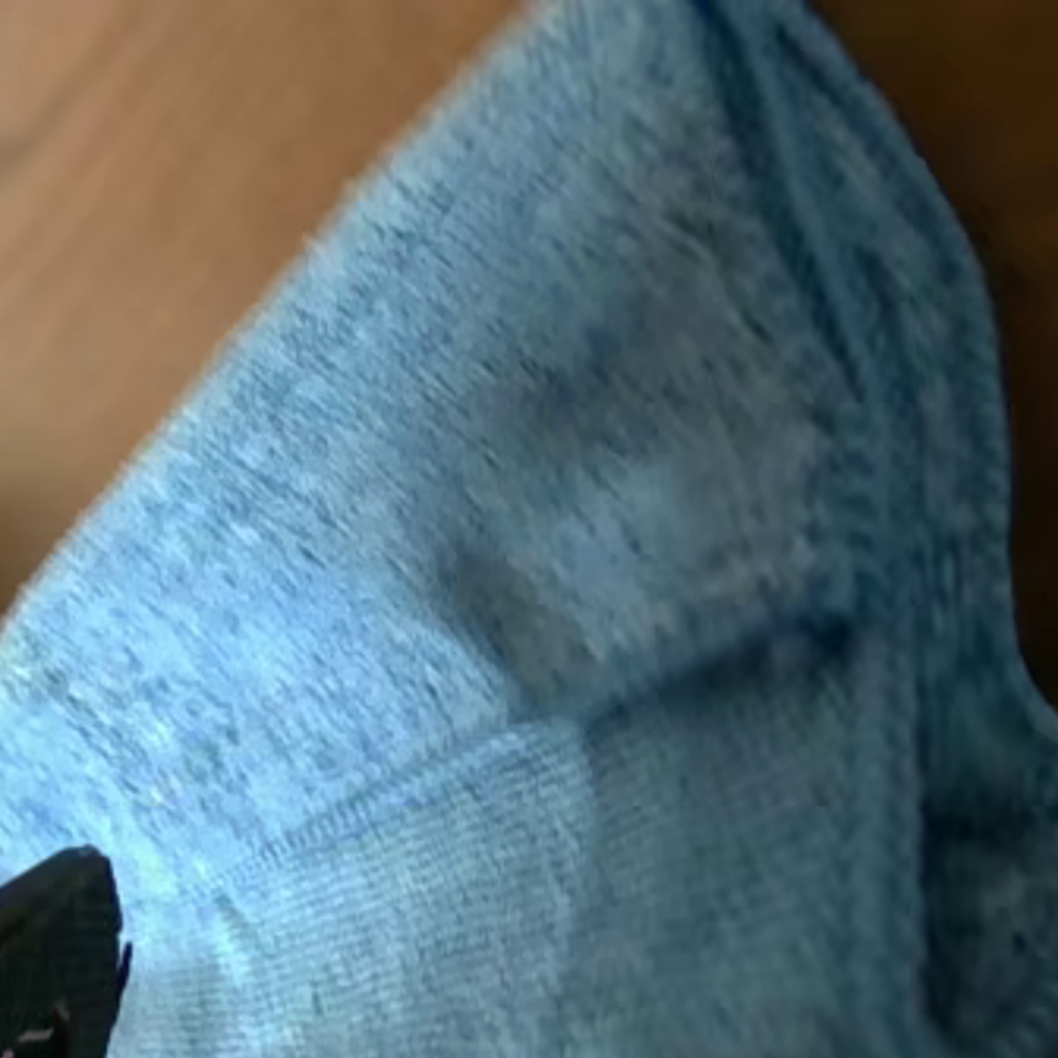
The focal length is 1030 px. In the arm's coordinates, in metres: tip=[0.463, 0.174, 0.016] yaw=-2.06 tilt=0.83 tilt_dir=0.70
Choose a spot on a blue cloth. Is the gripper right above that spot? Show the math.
Blue cloth: at (502, 681)
Where the gripper would land: (629, 872)
Offset right in the picture ≈ -0.021 m
Offset up in the picture ≈ 0.016 m
Picture right, in the arm's axes = (cos(yaw), sin(yaw)) = (cos(-2.06), sin(-2.06)) = (-0.470, -0.883)
Picture up, in the arm's axes = (-sin(yaw), cos(yaw)) = (0.883, -0.470)
Move = offset right × picture right + offset up × picture up = -0.021 × (-0.470, -0.883) + 0.016 × (0.883, -0.470) = (0.024, 0.011) m
Goal = tip + move = (0.463, 0.174) + (0.024, 0.011) = (0.487, 0.185) m
Distance to move = √(0.024² + 0.011²) = 0.026 m
Lined up (within 0.02 m)? 0.026 ≥ 0.02, so no
